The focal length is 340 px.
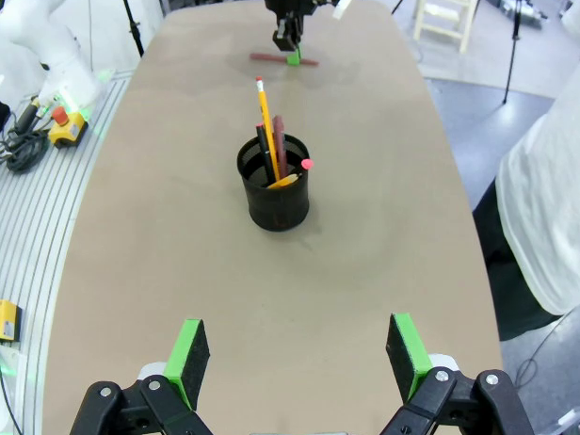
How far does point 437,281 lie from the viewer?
0.403 m

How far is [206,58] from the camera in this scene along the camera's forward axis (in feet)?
2.164

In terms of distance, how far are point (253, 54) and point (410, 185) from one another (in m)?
0.414

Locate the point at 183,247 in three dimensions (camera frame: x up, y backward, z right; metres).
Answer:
(-0.039, -0.441, -0.143)

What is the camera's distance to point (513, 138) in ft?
5.857

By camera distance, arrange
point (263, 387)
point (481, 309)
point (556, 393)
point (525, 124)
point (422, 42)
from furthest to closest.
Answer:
point (422, 42) > point (525, 124) > point (556, 393) > point (481, 309) > point (263, 387)

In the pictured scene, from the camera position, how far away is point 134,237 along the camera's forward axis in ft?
1.476

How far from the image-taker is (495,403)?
7.2 cm

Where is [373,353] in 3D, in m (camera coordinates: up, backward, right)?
(-0.155, -0.363, 0.096)

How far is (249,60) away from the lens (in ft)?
2.113

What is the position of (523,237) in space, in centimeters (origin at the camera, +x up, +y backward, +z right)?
(-3.3, -51.1, 41.5)

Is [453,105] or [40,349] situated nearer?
[40,349]

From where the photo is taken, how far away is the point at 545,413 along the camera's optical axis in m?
0.916

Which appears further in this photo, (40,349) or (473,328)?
(40,349)

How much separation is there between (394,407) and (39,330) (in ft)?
2.059

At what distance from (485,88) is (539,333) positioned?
5.623ft

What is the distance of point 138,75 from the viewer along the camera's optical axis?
64.7 cm

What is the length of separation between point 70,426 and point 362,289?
0.424 m

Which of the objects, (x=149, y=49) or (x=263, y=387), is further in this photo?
(x=149, y=49)

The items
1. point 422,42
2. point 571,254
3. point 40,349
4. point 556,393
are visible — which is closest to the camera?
point 571,254

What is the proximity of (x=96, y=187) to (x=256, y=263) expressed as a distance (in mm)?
305

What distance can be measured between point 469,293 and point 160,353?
1.292 ft

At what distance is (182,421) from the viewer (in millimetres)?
79
